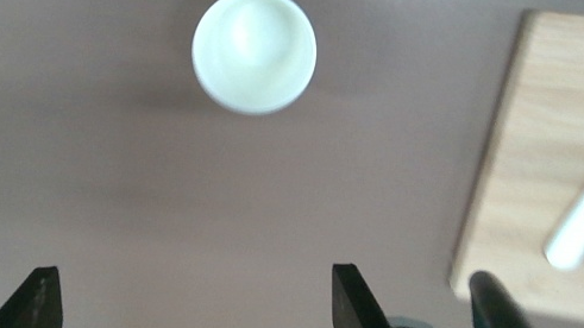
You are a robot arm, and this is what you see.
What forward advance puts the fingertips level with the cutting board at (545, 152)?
The cutting board at (545, 152) is 17.6 cm ahead.
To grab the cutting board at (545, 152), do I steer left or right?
It's right for the cutting board at (545, 152).
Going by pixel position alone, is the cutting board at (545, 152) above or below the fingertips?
The cutting board at (545, 152) appears above the fingertips in the picture.
